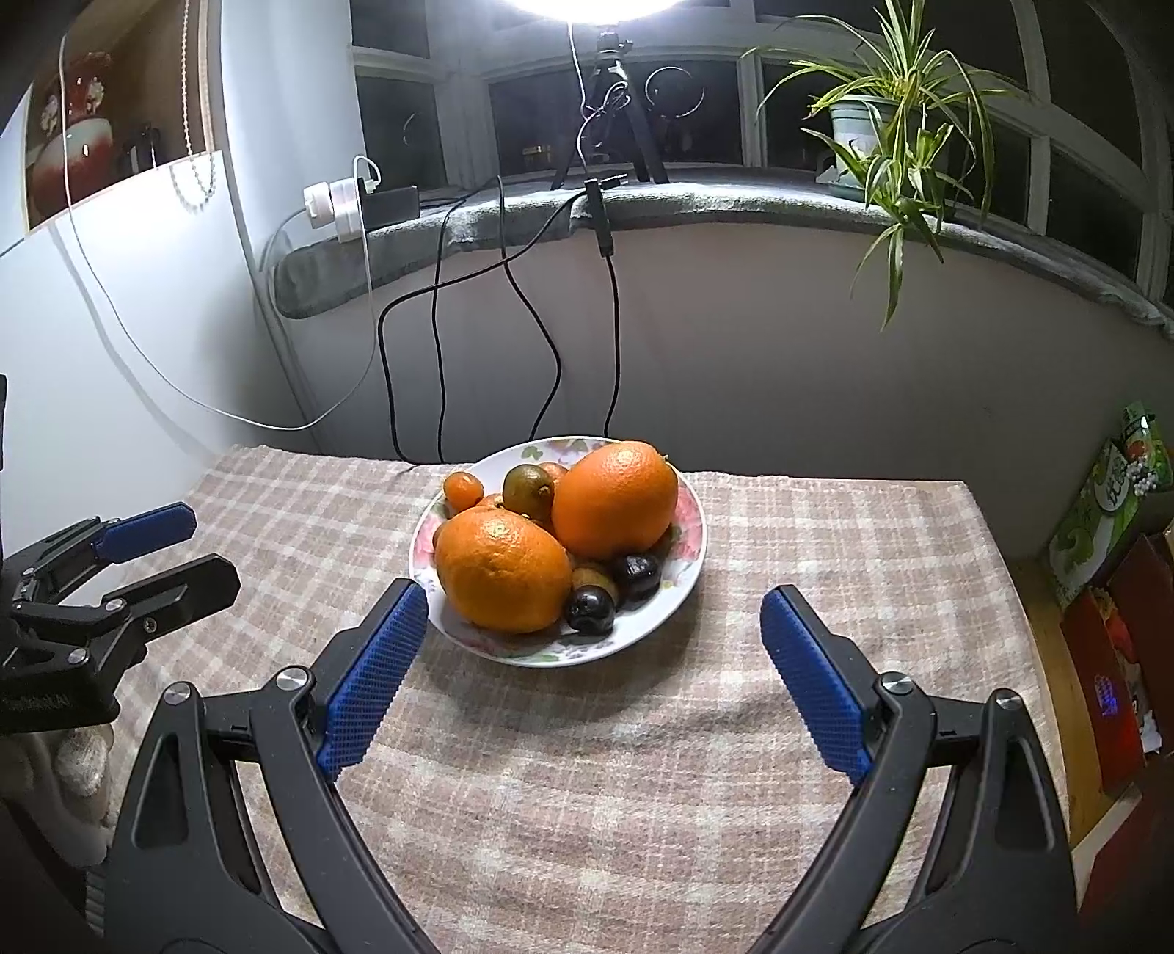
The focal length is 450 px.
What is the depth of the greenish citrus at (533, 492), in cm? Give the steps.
Actual size ≈ 3.1 cm
Opposite edges: (502, 486), (553, 496)
Size in the image = √((553 − 502)² + (496 − 486)²) = 52 px
Distance = focal length × actual size / size in the image = 450 × 3.1 / 52 = 26.8 cm
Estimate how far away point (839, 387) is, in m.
0.398
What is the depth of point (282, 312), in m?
0.468
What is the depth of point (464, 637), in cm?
20.9
